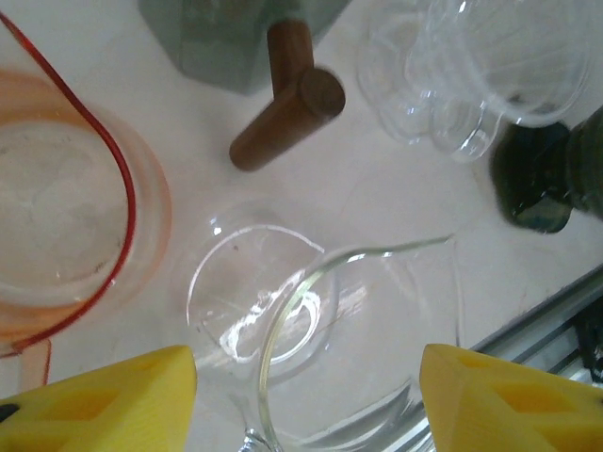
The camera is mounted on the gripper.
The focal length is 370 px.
From the tips of the fingers, how far is it to the wooden handle near (x=308, y=104)? Report lengths in m.

Approximately 0.078 m.

